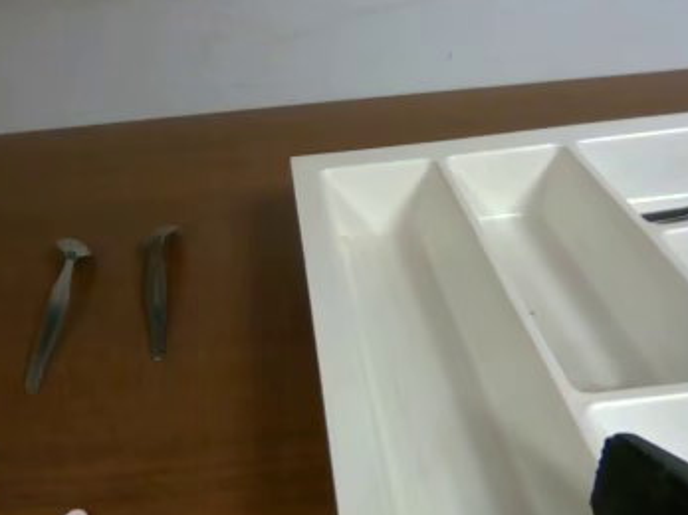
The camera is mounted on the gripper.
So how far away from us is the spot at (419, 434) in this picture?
Somewhere near 30.8 cm.
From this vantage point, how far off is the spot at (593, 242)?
Maybe 37.9 cm.
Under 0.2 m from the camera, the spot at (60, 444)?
no
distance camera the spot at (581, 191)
That's 39.5 cm.
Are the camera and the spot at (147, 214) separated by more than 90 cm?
no
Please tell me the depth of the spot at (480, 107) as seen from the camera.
Depth: 57.6 cm.
